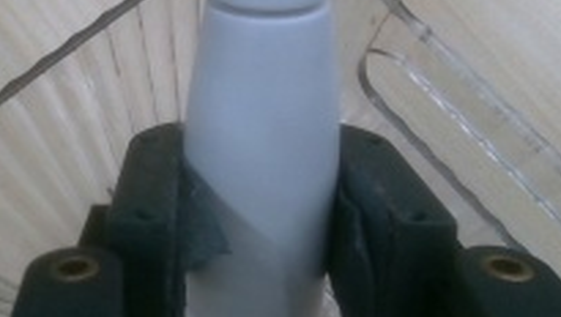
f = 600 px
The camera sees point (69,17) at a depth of 213 millimeters.
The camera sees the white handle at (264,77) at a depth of 79 millimeters.
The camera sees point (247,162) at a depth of 84 millimeters.
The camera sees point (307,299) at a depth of 98 millimeters.
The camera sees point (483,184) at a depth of 214 millimeters.
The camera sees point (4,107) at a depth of 197 millimeters.
